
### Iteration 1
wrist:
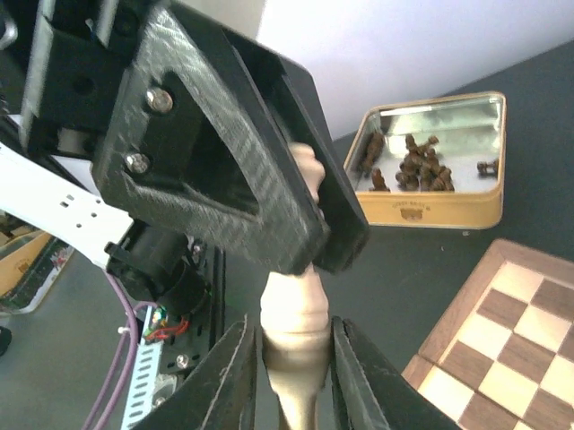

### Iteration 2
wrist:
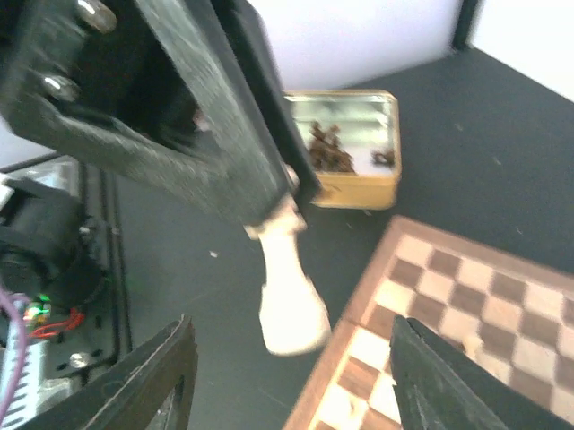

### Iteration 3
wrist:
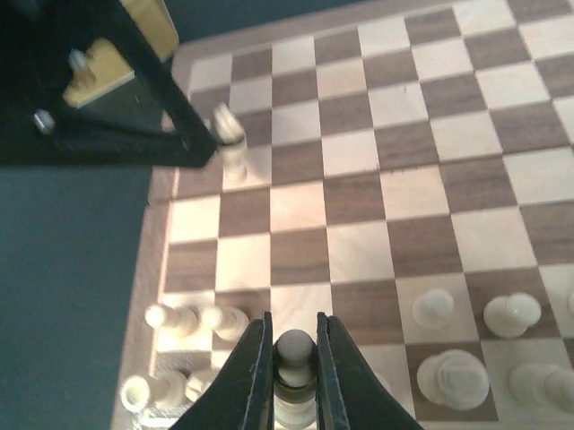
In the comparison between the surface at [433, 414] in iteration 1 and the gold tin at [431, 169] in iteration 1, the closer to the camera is the surface at [433, 414] in iteration 1.
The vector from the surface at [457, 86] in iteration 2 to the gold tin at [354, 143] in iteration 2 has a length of 24.1 centimetres.
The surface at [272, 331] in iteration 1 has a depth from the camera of 8.7 centimetres.
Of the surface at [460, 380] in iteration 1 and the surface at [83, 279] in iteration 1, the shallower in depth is the surface at [460, 380] in iteration 1.
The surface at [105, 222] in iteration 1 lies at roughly 37.9 centimetres from the camera.
